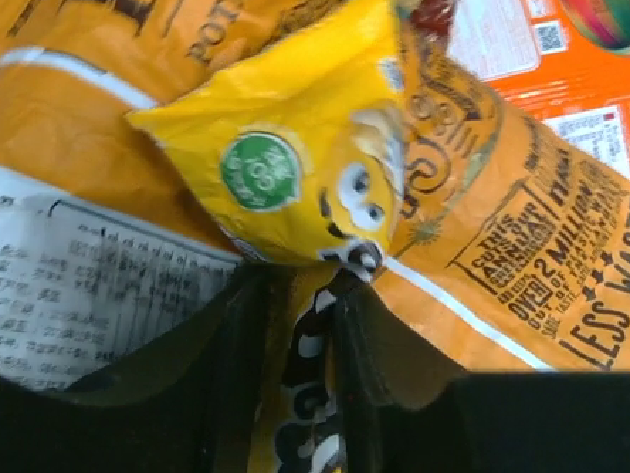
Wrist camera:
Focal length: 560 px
Which is farther from the spot the photo was taken from, the big orange packet seen at (546, 257) or the small yellow packet seen at (291, 144)? -> the big orange packet
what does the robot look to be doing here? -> It seems to be picking up or placing a small packet among other packaged goods.
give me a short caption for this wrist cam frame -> A dark gripper holds a small packet above a pile of larger printed bags.
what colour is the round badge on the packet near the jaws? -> The round badge is green with white lettering.
What is the depth value of the surface at (155, 74) (inches)? -> approximately 4.5 in
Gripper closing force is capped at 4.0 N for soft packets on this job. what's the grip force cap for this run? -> 4.0 N
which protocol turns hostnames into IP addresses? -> DNS
